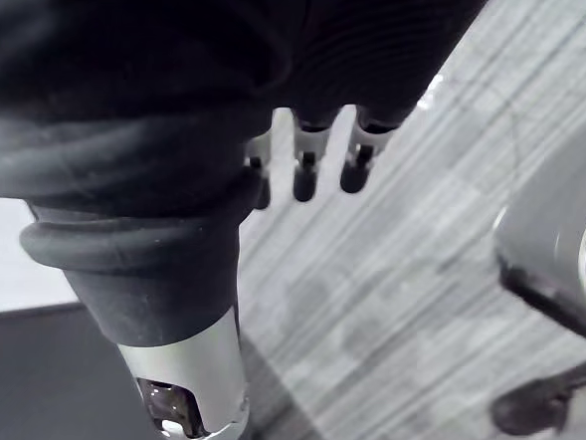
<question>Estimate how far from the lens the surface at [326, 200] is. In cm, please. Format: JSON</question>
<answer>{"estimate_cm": 62.2}</answer>
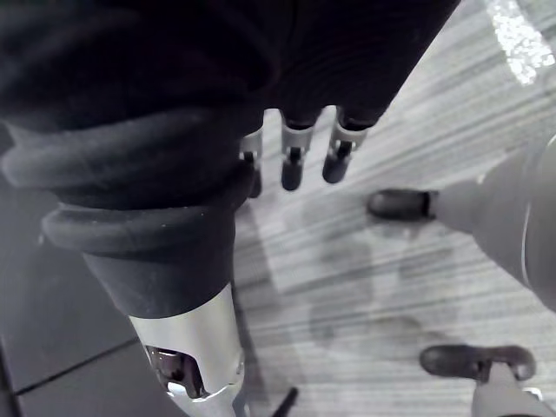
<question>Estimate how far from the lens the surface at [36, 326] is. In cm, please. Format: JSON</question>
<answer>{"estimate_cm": 31.5}</answer>
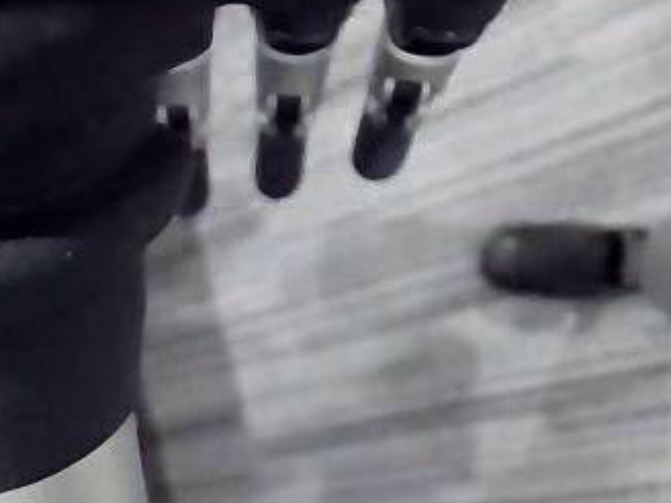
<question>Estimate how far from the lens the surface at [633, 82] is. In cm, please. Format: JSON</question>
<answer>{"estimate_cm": 58.5}</answer>
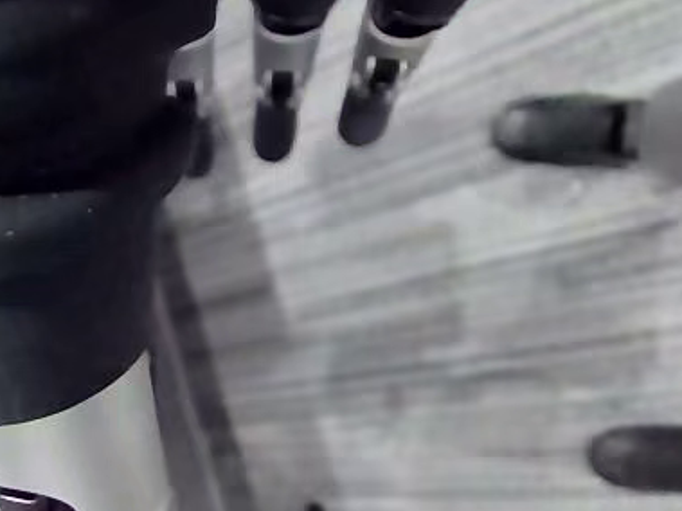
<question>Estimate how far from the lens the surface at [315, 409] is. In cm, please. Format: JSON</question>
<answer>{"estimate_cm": 75.1}</answer>
